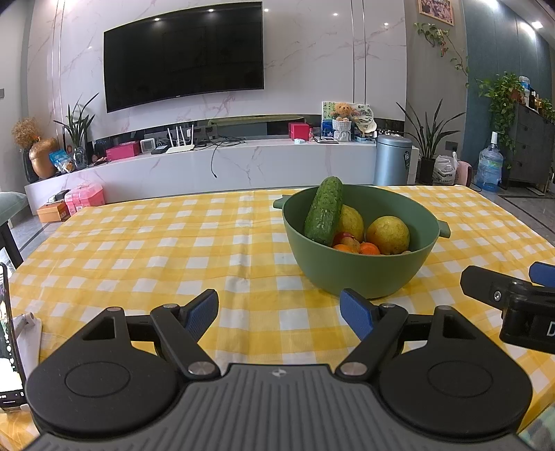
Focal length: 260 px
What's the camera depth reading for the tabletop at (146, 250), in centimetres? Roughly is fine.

I'd estimate 38 centimetres.

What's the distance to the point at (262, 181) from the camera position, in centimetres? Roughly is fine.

I'd estimate 175 centimetres.

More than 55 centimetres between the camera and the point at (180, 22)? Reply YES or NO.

YES

